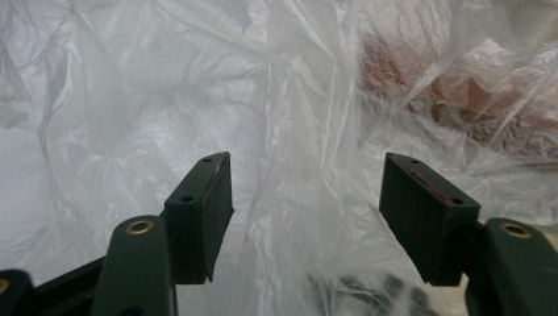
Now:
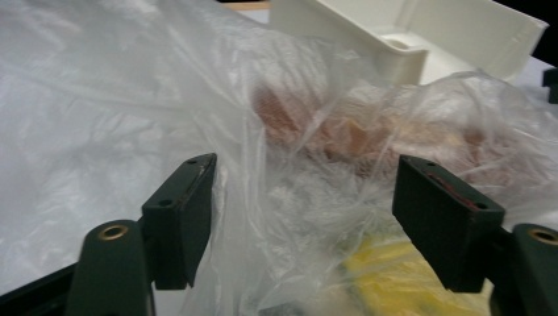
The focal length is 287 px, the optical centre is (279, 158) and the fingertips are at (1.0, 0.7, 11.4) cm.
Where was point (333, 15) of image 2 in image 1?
out of view
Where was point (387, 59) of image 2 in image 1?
[530, 15]
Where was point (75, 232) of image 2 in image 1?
[167, 165]
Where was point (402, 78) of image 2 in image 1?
[545, 36]
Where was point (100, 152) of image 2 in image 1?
[192, 93]
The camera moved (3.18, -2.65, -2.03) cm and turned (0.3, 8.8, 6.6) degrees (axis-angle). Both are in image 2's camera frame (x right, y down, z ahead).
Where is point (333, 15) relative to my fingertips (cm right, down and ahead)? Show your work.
In image 1: out of view, so can't triangulate
Estimated depth: about 23.9 cm
Right of the camera = (x - centre x) * depth / focal length = (333 - 279) * 23.9 / 287 = 4.5 cm
Down from the camera = (y - centre y) * depth / focal length = (15 - 158) * 23.9 / 287 = -11.9 cm
From the fingertips = (right, down, depth) - fingertips = (4.5, -11.9, 23.9) - (1.0, 0.7, 11.4) = (3.5, -12.6, 12.5) cm
Between the fingers? no
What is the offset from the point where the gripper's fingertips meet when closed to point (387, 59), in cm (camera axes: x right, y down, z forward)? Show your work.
In image 1: (530, 15)
Lens distortion: small
Without the rotation = (530, 15) rotated by (-0.3, -8.8, -6.6) degrees = (445, 9)
Shift in x = 445 - 387 = 58 px
Pixels from centre = 445 - 279 = 166 px
Depth = (focal length * move right - pixels from centre * move ahead) / shift = (287 * 3.18 - 166 * (-2.03)) / 58 = (912.66 - (-336.98)) / 58 = 1249.64 / 58 = 21.5 cm
Right of the camera = (x - centre x) * depth / focal length = (387 - 279) * 21.5 / 287 = 8.1 cm
Down from the camera = (y - centre y) * depth / focal length = (59 - 158) * 21.5 / 287 = -7.4 cm
From the fingertips = (right, down, depth) - fingertips = (8.1, -7.4, 21.5) - (1.0, 0.7, 11.4) = (7.1, -8.1, 10.1) cm
Between the fingers? no
